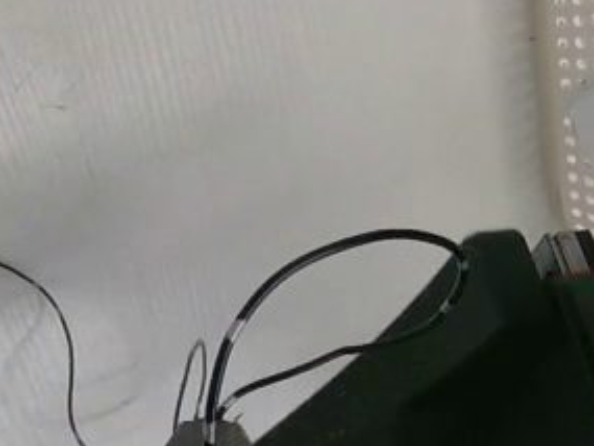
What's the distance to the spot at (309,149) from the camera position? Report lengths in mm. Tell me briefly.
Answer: The depth is 372 mm.
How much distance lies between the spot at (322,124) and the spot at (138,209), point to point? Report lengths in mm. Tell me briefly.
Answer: The distance is about 100 mm.
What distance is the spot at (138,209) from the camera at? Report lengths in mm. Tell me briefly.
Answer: The spot at (138,209) sits about 317 mm away.
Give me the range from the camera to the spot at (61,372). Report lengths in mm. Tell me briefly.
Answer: Depth: 302 mm.
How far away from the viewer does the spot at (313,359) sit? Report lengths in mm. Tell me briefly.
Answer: Depth: 390 mm.
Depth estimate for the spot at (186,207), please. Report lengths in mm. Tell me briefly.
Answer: It's 332 mm away.
